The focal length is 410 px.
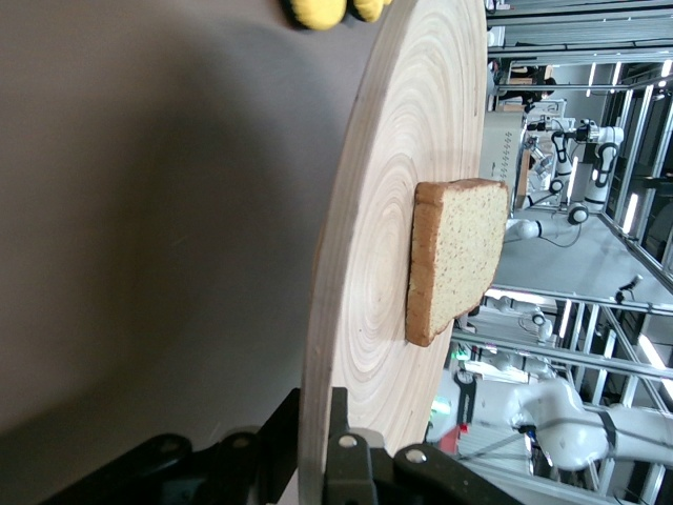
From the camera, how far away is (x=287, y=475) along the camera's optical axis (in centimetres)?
12.9

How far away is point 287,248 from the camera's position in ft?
0.94

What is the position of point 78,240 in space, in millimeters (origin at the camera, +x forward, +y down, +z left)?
(138, -6, 89)

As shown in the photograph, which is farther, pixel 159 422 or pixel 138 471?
pixel 159 422

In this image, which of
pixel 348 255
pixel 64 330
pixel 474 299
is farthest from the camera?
pixel 474 299

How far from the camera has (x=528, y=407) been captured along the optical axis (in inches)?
38.74

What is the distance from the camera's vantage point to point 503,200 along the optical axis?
0.814 ft

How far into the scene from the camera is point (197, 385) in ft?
0.68

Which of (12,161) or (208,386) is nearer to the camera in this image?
(12,161)

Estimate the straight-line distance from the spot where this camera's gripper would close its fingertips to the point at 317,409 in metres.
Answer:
0.06

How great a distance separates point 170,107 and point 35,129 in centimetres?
5.8

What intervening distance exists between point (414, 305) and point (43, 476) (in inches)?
6.56

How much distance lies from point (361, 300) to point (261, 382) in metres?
0.14

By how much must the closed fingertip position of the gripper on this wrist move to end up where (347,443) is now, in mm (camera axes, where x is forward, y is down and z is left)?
(-48, -9, -13)

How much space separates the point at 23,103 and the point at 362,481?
138 mm

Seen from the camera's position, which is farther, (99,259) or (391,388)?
(391,388)

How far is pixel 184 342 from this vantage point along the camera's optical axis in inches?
7.68

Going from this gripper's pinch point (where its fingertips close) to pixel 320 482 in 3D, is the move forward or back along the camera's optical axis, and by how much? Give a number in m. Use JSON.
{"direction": "back", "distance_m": 0.056}

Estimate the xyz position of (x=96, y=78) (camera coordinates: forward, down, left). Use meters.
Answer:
(0.137, -0.061, 0.083)

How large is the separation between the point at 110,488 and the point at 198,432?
0.13 metres

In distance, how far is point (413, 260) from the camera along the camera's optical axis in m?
0.21

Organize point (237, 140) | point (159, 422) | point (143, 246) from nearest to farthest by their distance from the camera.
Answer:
point (143, 246), point (159, 422), point (237, 140)

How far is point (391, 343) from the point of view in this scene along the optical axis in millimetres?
210

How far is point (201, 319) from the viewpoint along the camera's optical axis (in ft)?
0.67

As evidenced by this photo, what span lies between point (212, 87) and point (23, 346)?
0.435 feet

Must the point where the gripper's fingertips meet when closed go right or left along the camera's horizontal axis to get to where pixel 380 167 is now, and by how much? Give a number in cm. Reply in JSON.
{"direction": "right", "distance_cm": 2.6}

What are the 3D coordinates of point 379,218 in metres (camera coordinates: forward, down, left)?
(0.165, -0.016, -0.016)
